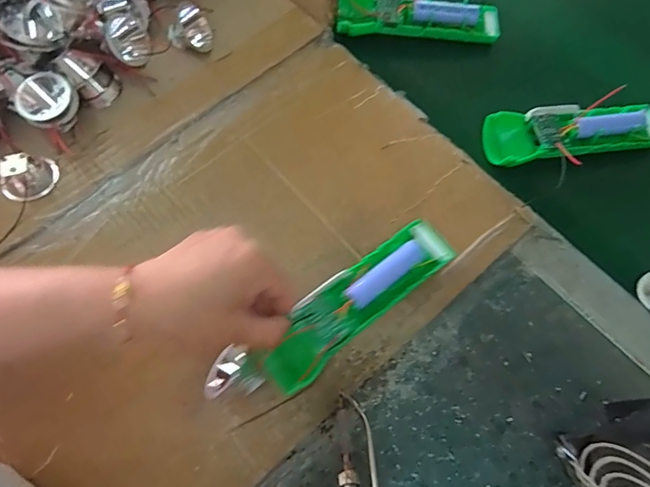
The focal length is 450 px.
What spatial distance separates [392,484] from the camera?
0.309 m

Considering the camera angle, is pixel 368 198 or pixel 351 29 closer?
pixel 368 198

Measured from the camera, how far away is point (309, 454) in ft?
1.045

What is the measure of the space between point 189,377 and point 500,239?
0.263 m

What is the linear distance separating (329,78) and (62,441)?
366 millimetres

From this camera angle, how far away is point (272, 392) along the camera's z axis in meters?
0.329

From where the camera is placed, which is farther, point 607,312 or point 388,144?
point 388,144

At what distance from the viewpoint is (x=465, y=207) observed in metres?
0.376

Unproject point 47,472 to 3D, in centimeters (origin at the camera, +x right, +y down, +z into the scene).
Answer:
(-18.8, 15.6, 31.0)

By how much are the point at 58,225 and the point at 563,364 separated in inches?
16.02

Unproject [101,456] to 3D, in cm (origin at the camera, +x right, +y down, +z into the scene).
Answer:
(-15.5, 14.8, 31.6)

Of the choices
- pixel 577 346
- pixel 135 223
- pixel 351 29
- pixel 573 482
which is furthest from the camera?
pixel 351 29

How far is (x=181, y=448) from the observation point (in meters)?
0.317

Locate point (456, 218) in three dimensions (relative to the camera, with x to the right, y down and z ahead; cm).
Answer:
(10.9, -2.0, 37.4)

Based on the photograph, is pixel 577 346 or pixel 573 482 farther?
pixel 577 346

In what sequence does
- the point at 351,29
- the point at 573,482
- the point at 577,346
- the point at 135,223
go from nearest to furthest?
the point at 573,482 < the point at 577,346 < the point at 135,223 < the point at 351,29

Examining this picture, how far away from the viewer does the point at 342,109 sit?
42.0 centimetres

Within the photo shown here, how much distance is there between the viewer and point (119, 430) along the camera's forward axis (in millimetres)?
322

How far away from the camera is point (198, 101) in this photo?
0.421 metres

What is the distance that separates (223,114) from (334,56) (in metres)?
0.121

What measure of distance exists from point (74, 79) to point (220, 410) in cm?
30.1

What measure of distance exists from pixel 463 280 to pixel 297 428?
0.555 ft

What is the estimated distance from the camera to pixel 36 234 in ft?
1.199
